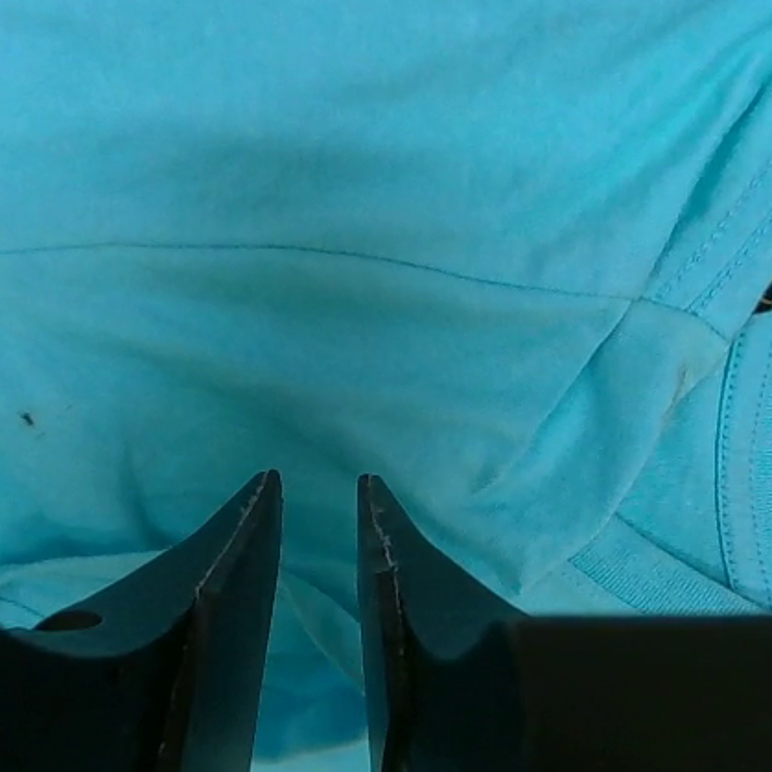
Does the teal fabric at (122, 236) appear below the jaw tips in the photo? No.
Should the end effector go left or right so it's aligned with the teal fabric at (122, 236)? Left.
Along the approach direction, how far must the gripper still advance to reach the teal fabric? Approximately 43 mm.
